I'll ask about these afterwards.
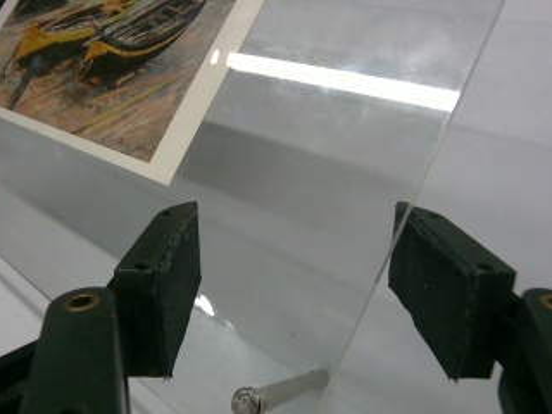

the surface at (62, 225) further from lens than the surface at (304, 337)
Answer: Yes
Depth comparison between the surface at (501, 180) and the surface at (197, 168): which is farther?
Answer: The surface at (197, 168) sits farther back.
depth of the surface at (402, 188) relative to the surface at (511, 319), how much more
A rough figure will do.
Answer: Around 13 centimetres deeper.
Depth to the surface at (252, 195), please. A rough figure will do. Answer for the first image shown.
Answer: Looks like 22 centimetres.
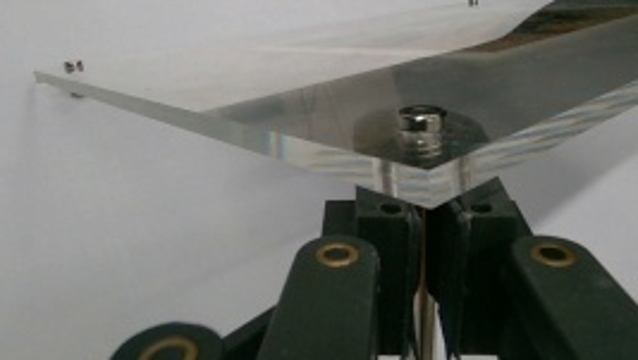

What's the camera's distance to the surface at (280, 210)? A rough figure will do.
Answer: 21 centimetres.
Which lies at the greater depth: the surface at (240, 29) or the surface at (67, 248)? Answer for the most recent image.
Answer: I think the surface at (240, 29).
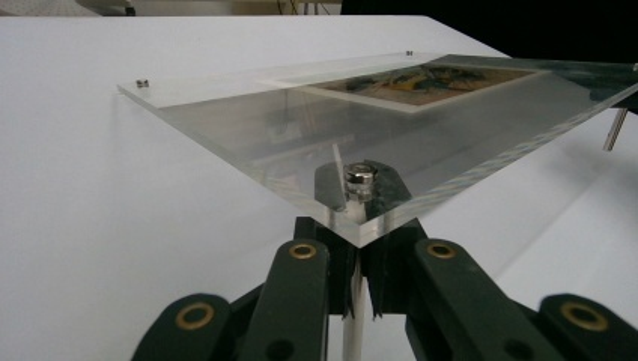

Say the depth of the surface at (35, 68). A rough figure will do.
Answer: Looks like 24 centimetres.
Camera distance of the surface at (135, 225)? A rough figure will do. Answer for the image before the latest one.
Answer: Around 20 centimetres.
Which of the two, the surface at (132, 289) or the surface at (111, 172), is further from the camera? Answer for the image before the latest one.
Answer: The surface at (111, 172), by depth.
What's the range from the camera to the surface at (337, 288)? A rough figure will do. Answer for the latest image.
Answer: It's roughly 8 centimetres from the lens.
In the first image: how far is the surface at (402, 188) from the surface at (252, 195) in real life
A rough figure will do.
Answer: About 8 centimetres, straight-line.
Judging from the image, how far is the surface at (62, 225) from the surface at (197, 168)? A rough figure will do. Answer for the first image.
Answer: Straight line: 9 centimetres.
